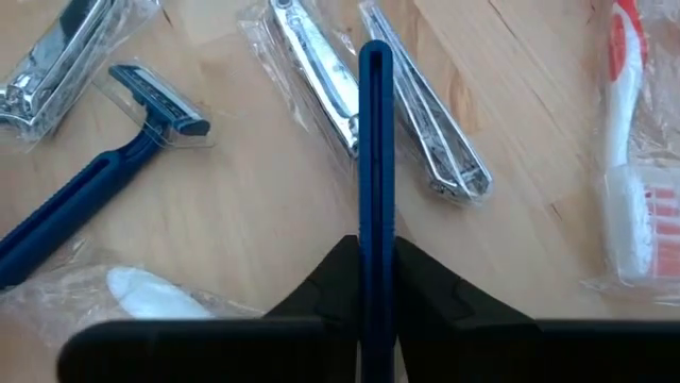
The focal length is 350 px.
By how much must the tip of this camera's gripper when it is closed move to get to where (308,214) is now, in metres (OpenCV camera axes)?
(-0.021, -0.013, 0.004)

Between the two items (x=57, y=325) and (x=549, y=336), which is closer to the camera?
(x=549, y=336)

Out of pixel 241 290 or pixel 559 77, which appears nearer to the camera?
pixel 241 290

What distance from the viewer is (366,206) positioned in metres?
0.090

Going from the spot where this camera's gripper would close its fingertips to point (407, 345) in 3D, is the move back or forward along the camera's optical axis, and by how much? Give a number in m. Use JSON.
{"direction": "back", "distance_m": 0.028}

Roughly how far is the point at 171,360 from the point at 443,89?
12.2cm

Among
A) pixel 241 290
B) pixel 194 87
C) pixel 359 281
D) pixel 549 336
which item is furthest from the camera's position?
pixel 194 87

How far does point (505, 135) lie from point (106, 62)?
153 mm

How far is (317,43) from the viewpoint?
12.6cm

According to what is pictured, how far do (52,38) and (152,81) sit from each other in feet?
0.152

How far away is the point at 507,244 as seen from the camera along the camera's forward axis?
0.110 meters

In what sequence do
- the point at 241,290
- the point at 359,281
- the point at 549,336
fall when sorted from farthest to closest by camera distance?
the point at 241,290, the point at 359,281, the point at 549,336

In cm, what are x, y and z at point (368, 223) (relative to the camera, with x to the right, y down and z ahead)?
(0.7, 0.8, 8.9)

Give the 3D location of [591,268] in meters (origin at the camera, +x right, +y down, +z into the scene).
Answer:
(0.079, 0.023, 0.108)

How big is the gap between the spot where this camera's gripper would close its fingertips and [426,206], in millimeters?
24

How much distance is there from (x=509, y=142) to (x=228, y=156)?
0.324 feet

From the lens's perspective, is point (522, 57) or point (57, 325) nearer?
point (57, 325)

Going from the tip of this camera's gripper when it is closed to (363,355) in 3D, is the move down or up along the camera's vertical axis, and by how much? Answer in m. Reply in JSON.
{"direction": "down", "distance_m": 0.023}

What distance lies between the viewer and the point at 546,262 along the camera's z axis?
0.109 metres

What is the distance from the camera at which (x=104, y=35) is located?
0.441 feet

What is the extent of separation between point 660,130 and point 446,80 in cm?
7.7

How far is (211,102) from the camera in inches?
4.97

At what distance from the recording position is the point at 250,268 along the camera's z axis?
0.108m

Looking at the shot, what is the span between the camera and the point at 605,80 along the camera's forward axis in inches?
5.12

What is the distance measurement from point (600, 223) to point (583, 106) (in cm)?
4.5

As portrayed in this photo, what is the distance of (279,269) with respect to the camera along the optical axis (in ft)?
0.353

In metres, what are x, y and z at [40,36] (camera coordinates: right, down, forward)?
(-0.110, -0.058, 0.125)
